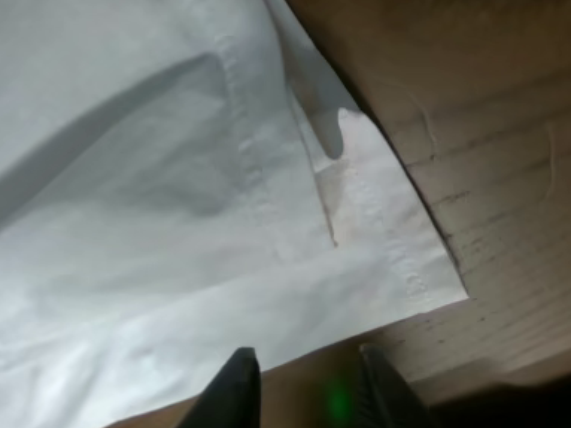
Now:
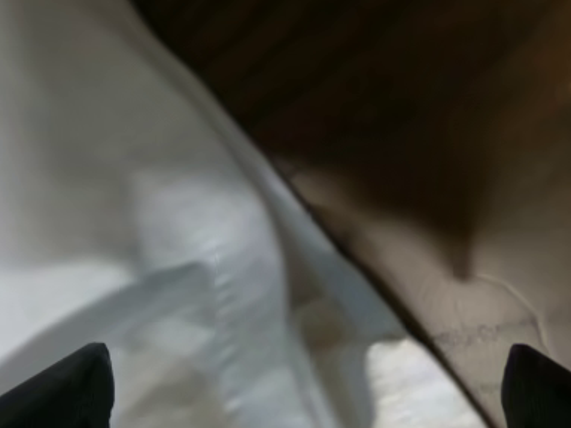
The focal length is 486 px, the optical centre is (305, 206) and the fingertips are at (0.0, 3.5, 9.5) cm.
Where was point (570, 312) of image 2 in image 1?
[446, 110]
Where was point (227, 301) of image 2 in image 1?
[235, 78]
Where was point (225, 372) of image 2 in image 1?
[237, 124]
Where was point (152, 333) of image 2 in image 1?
[177, 106]
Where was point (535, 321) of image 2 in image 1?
[424, 118]
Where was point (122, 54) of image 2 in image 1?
out of view
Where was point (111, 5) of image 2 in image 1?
out of view
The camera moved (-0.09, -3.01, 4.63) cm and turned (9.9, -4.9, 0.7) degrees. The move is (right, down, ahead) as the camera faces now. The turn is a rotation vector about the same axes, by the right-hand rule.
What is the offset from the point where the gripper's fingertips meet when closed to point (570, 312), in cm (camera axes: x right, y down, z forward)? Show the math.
Same point in image 1: (446, 110)
Lens distortion: small
With the camera's turn undone = (446, 110) rotated by (-9.9, 4.9, -0.7) degrees = (488, 192)
Parallax in y = 192 − 312 = -120 px
Pixels from centre = 192 − 206 = -14 px
Depth = (focal length × move down − pixels from centre × move ahead) ÷ parallax = (486 × (-3.01) − (-14) × 4.63) ÷ (-120) = (-1462.86 − (-64.82)) ÷ (-120) = -1398.04 ÷ (-120) = 11.7 cm
Right of the camera = (x − centre x) × depth ÷ focal length = (570 − 305) × 11.7 ÷ 486 = 6.4 cm
Down from the camera = (y − centre y) × depth ÷ focal length = (312 − 206) × 11.7 ÷ 486 = 2.6 cm
From the fingertips = (right, down, depth) − fingertips = (6.4, 2.6, 11.7) − (0.0, 3.5, 9.5) = (6.4, -0.9, 2.2) cm
Between the fingers? no
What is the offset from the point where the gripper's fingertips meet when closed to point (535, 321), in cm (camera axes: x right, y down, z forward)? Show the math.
Same point in image 1: (424, 118)
Lens distortion: small
With the camera's turn undone = (424, 118) rotated by (-9.9, 4.9, -0.7) degrees = (466, 200)
Parallax in y = 200 − 321 = -121 px
Pixels from centre = 200 − 206 = -6 px
Depth = (focal length × move down − pixels from centre × move ahead) ÷ parallax = (486 × (-3.01) − (-6) × 4.63) ÷ (-121) = (-1462.86 − (-27.78)) ÷ (-121) = -1435.08 ÷ (-121) = 11.9 cm
Right of the camera = (x − centre x) × depth ÷ focal length = (535 − 305) × 11.9 ÷ 486 = 5.6 cm
Down from the camera = (y − centre y) × depth ÷ focal length = (321 − 206) × 11.9 ÷ 486 = 2.8 cm
From the fingertips = (right, down, depth) − fingertips = (5.6, 2.8, 11.9) − (0.0, 3.5, 9.5) = (5.6, -0.7, 2.4) cm
Between the fingers? no
